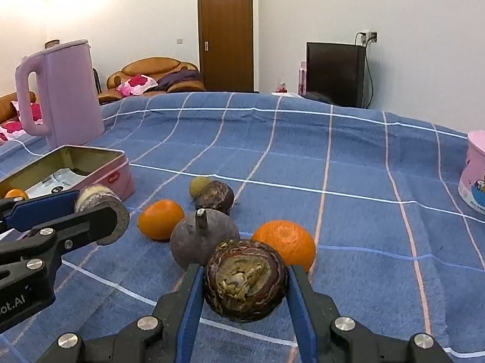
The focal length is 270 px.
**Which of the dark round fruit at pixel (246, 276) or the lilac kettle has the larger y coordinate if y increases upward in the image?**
the lilac kettle

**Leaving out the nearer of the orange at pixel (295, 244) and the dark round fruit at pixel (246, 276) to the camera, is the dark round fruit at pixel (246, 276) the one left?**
no

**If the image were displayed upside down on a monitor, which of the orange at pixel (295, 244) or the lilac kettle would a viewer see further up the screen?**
the orange

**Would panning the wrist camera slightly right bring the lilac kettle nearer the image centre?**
no

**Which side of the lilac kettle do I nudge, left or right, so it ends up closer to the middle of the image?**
left

